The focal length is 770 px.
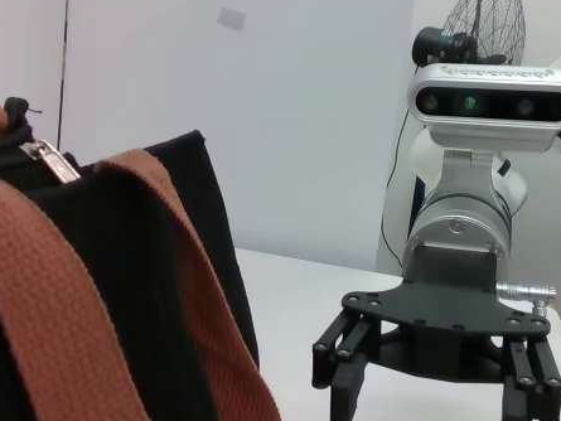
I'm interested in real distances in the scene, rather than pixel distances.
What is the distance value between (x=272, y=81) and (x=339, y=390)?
0.63 metres

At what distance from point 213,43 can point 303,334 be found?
1.285ft

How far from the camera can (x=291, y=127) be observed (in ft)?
3.09

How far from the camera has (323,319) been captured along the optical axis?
2.508ft

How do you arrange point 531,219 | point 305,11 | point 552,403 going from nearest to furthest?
point 552,403 → point 305,11 → point 531,219

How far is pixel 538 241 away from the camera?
2297mm

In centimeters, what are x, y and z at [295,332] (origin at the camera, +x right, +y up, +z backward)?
(1.4, -11.4, -72.3)

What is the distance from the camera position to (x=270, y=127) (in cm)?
94.3

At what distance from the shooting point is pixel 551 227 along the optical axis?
2.28 m

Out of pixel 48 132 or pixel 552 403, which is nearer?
pixel 552 403

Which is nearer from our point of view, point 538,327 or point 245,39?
point 538,327

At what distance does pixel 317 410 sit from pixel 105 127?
51.9cm

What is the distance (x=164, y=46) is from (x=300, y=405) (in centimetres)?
51.3

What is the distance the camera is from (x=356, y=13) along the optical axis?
896mm

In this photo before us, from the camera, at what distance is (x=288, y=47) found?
0.92 meters

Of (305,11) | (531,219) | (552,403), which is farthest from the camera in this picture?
(531,219)

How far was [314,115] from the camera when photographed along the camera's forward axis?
3.061 ft

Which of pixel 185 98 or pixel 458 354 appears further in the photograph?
pixel 185 98

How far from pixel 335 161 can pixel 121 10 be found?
316mm

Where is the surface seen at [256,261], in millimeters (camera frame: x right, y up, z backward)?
(-29, -62, -928)

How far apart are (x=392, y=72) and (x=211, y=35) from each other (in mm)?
222

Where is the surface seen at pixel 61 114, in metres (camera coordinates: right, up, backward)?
(-0.273, 0.121, -0.961)

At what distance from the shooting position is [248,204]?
38.18 inches
